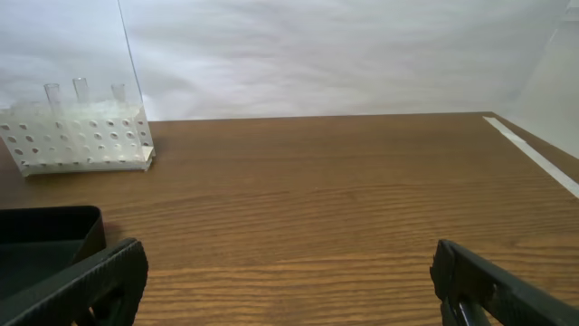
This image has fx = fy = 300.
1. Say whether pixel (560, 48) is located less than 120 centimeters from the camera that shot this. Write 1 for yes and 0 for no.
1
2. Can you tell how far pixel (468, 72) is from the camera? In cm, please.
Roughly 63 centimeters.
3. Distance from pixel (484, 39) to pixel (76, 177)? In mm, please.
Roughly 775 millimeters.
